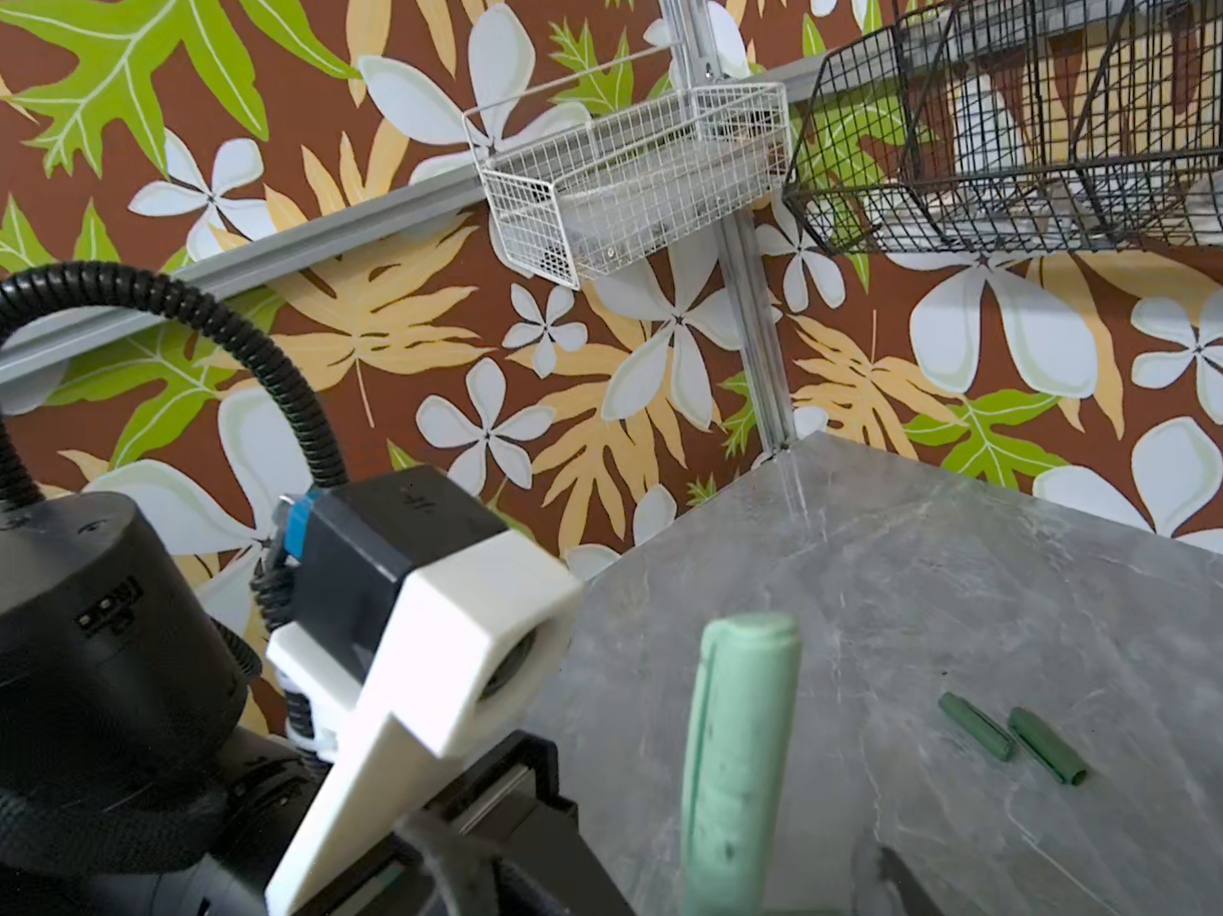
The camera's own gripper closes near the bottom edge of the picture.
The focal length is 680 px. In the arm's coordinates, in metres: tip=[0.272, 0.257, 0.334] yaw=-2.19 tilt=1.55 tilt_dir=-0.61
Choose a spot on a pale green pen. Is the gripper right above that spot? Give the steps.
Pale green pen: pixel (747, 654)
Spot straight below the gripper: below the picture
Gap right in the picture ~ 0.021 m
Gap up in the picture ~ -0.001 m
Picture right, in the arm's axes = (cos(yaw), sin(yaw)) = (cos(-2.19), sin(-2.19)) = (-0.580, -0.814)
Picture up, in the arm's axes = (-sin(yaw), cos(yaw)) = (0.814, -0.580)
Move = gap right * picture right + gap up * picture up = 0.021 * (-0.580, -0.814) + (-0.001) * (0.814, -0.580) = (-0.013, -0.017) m
Goal = tip + move = (0.272, 0.257) + (-0.013, -0.017) = (0.259, 0.240) m
Length of the move = sqrt((-0.013)**2 + (-0.017)**2) = 0.021 m
Lined up (within 0.02 m)? 0.021 >= 0.02, so no
